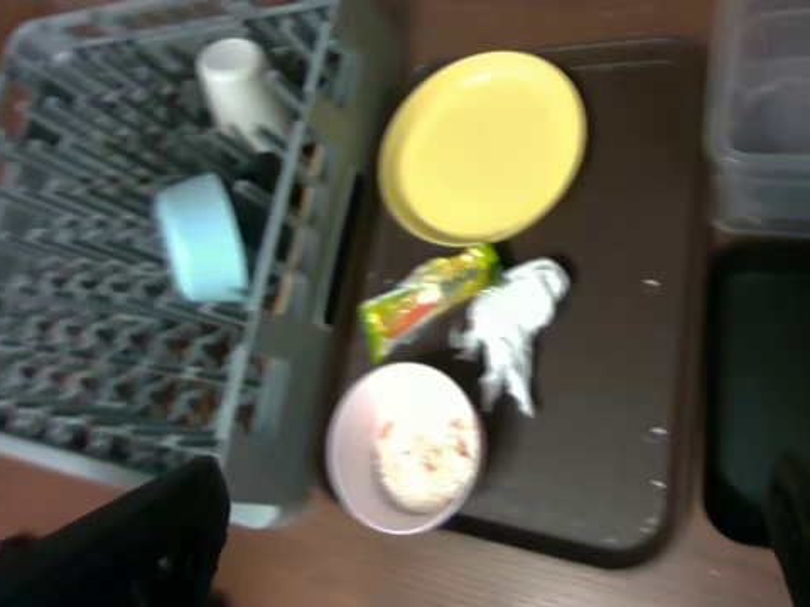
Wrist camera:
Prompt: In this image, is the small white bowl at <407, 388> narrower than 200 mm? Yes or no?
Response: Yes

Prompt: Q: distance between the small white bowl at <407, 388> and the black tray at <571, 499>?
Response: 148 mm

